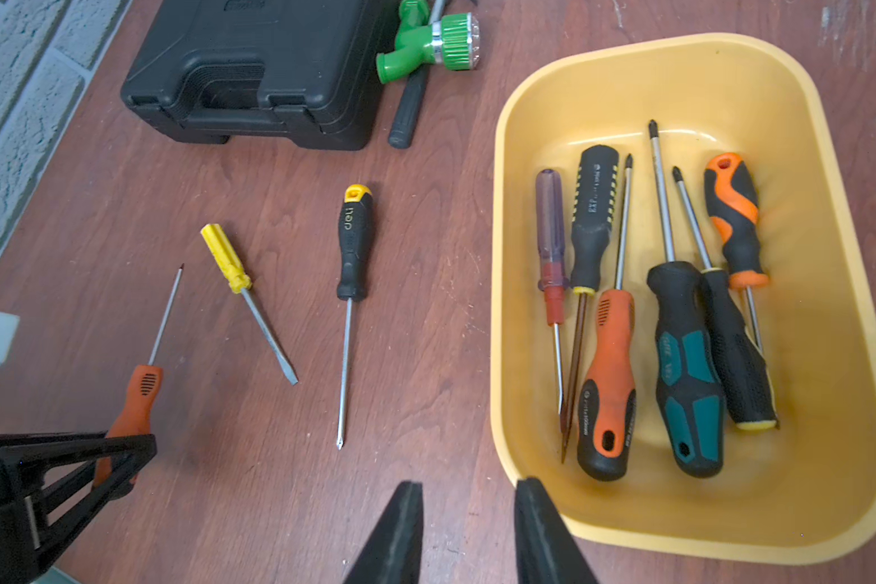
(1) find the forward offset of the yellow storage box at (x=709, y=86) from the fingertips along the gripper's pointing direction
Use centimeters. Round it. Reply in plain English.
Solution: Approximately 20cm.
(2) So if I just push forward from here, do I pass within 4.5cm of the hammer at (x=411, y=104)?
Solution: No
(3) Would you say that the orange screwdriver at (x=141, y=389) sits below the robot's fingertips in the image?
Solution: No.
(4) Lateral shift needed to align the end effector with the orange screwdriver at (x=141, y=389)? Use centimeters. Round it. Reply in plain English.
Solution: It's 26cm to the left.
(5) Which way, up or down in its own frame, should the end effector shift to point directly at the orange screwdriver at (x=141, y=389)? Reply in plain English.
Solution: It's down.
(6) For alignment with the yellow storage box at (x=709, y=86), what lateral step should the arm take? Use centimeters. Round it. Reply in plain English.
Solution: Should be 14cm to the right.
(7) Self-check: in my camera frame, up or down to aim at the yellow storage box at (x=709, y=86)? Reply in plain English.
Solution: In the picture, up.
